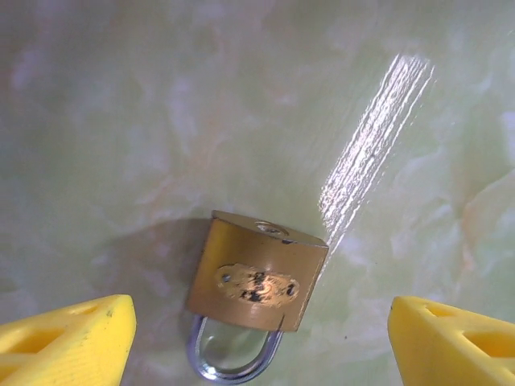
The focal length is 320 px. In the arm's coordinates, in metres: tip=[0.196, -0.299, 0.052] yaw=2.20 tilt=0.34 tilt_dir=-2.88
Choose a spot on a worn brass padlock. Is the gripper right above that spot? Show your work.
Worn brass padlock: pixel (260, 265)
Where the gripper would land: (254, 262)
Error right in the picture ≈ 0.002 m
Error up in the picture ≈ -0.002 m
Picture right, in the arm's axes = (cos(yaw), sin(yaw)) = (cos(2.20), sin(2.20)) = (-0.589, 0.808)
Picture up, in the arm's axes = (-sin(yaw), cos(yaw)) = (-0.808, -0.589)
Move = error right × picture right + error up × picture up = 0.002 × (-0.589, 0.808) + (-0.002) × (-0.808, -0.589) = (0.000, 0.003) m
Goal = tip + move = (0.196, -0.299) + (0.000, 0.003) = (0.196, -0.296) m
Distance to move = √(0.000² + 0.003²) = 0.003 m
Lined up (within 0.02 m)? 0.003 < 0.02, so yes
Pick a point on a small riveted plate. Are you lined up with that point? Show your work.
Small riveted plate: pixel (244, 283)
Where the gripper would land: (254, 262)
Error right in the picture ≈ -0.004 m
Error up in the picture ≈ -0.008 m
Picture right, in the arm's axes = (cos(yaw), sin(yaw)) = (cos(2.20), sin(2.20)) = (-0.589, 0.808)
Picture up, in the arm's axes = (-sin(yaw), cos(yaw)) = (-0.808, -0.589)
Move = error right × picture right + error up × picture up = -0.004 × (-0.589, 0.808) + (-0.008) × (-0.808, -0.589) = (0.009, 0.001) m
Goal = tip + move = (0.196, -0.299) + (0.009, 0.001) = (0.205, -0.298) m
Distance to move = √(0.009² + 0.001²) = 0.009 m
Lined up (within 0.02 m)? 0.009 < 0.02, so yes
